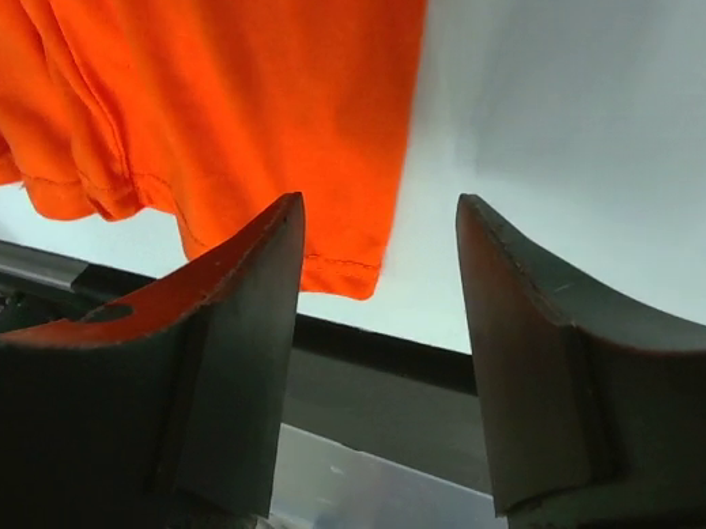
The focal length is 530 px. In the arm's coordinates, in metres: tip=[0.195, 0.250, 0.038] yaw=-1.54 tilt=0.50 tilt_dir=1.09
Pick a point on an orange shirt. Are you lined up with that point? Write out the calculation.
Orange shirt: at (191, 49)
Spot straight below the gripper: (418, 205)
Error right in the image ≈ -0.077 m
Error up in the image ≈ 0.042 m
Image right, in the arm's axes = (cos(yaw), sin(yaw)) = (cos(-1.54), sin(-1.54)) = (0.031, -1.000)
Image up, in the arm's axes = (-sin(yaw), cos(yaw)) = (1.000, 0.031)
Move = error right · image right + error up · image up = -0.077 · (0.031, -1.000) + 0.042 · (1.000, 0.031) = (0.040, 0.078) m
New position = tip + move = (0.195, 0.250) + (0.040, 0.078) = (0.235, 0.328) m
Distance to move = √(0.040² + 0.078²) = 0.088 m
Lined up (within 0.02 m)? 0.088 ≥ 0.02, so no
